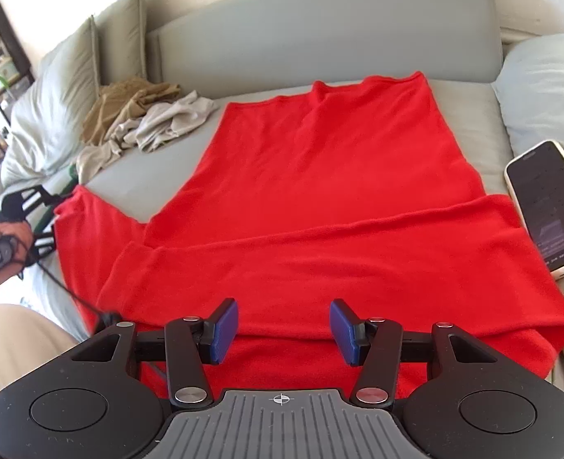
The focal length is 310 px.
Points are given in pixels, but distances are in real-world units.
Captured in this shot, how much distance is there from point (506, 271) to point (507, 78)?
1.352ft

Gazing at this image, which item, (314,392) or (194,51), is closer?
(314,392)

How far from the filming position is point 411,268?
8.26 inches

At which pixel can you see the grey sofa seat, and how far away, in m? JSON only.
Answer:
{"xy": [172, 163], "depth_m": 0.493}

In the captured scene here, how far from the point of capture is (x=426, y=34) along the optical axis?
44.5 cm

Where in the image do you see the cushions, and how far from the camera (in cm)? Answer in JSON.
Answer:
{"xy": [56, 112], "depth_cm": 73.9}

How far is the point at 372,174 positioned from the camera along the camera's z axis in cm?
32.6

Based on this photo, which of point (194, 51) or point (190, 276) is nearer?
point (190, 276)

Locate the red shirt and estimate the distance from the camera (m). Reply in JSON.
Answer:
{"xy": [319, 183], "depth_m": 0.338}

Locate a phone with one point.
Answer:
(554, 207)

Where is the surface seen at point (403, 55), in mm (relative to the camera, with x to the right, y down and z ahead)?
(229, -332, 484)

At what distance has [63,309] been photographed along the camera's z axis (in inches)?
12.46

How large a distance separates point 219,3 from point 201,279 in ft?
2.324

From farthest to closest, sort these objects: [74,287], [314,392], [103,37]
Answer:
[103,37] > [74,287] > [314,392]

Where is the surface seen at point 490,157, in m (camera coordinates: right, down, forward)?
(0.254, -0.089, 0.305)

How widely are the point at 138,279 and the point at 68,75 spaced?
2.733ft

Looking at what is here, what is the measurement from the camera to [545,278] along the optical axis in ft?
0.551

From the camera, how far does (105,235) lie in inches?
13.92

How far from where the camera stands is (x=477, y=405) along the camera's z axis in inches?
1.86

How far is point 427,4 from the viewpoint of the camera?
1.356 ft

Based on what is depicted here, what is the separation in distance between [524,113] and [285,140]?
1.175 ft
